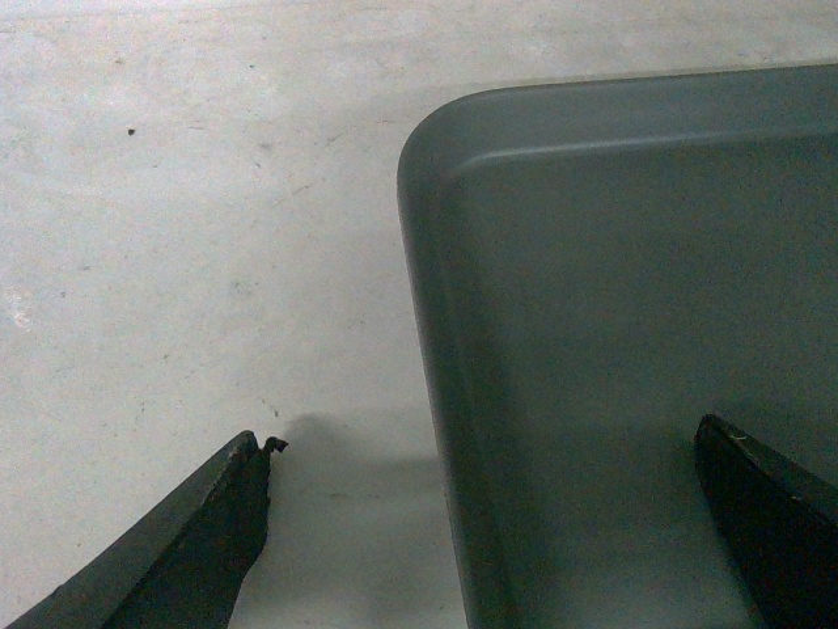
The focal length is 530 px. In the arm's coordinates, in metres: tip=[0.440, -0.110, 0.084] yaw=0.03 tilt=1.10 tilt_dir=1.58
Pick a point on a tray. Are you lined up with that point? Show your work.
Tray: at (621, 243)
Going straight down, the gripper lands at: (470, 447)
Offset right in the picture ≈ 0.044 m
Offset up in the picture ≈ 0.056 m
Picture right, in the arm's axes = (cos(yaw), sin(yaw)) = (cos(0.03), sin(0.03)) = (1.000, 0.030)
Picture up, in the arm's axes = (-sin(yaw), cos(yaw)) = (-0.030, 1.000)
Move = offset right · picture right + offset up · picture up = 0.044 · (1.000, 0.030) + 0.056 · (-0.030, 1.000) = (0.042, 0.057) m
Goal = tip + move = (0.440, -0.110) + (0.042, 0.057) = (0.482, -0.053) m
Distance to move = √(0.042² + 0.057²) = 0.071 m
Lined up (within 0.02 m)? 0.071 ≥ 0.02, so no
